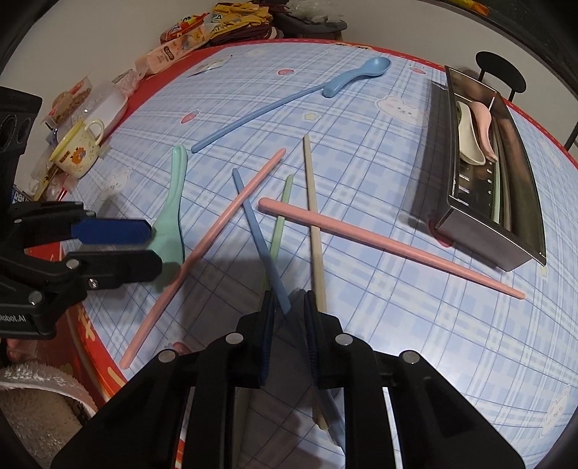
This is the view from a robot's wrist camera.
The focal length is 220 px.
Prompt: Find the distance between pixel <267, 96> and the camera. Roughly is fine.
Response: 9 inches

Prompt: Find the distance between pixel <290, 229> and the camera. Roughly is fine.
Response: 6 inches

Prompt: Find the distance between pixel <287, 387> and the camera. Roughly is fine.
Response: 4 inches

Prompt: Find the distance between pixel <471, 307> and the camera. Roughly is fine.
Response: 4 inches

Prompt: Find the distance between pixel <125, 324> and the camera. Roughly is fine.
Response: 6 inches

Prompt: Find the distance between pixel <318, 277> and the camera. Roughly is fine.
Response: 5 inches

